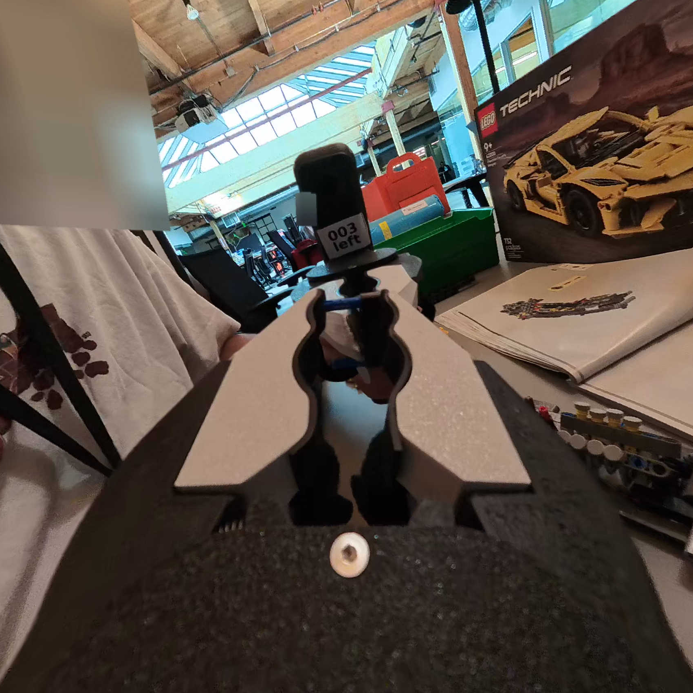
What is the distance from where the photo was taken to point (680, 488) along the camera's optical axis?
0.16 metres

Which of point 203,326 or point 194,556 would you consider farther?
point 203,326

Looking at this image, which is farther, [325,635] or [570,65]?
[570,65]

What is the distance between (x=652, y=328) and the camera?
260mm

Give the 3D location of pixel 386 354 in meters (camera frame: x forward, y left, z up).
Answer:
(0.107, -0.013, -0.002)

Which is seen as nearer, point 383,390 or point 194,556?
point 194,556

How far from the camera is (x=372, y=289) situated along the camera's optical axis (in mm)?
206

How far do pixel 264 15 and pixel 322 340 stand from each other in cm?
534.1

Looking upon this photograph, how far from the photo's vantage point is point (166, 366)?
13.75 inches

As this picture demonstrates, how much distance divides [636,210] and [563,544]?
461mm

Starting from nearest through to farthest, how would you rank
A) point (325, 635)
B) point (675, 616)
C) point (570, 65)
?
point (325, 635) → point (675, 616) → point (570, 65)

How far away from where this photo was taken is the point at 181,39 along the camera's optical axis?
3531 mm

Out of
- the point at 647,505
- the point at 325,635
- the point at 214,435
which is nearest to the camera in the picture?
the point at 325,635

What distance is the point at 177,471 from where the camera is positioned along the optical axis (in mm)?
68

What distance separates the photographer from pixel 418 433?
2.91 inches

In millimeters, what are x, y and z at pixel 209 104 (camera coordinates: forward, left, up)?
(3841, 1647, 2922)

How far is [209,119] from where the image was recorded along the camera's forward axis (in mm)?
3954

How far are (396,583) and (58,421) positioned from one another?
0.29 metres

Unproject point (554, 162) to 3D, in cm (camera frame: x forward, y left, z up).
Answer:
(41.9, -27.9, 24.7)

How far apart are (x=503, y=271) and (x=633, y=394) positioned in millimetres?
380

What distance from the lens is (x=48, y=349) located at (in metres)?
0.24

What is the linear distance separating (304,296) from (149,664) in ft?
0.33

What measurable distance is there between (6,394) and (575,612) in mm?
295
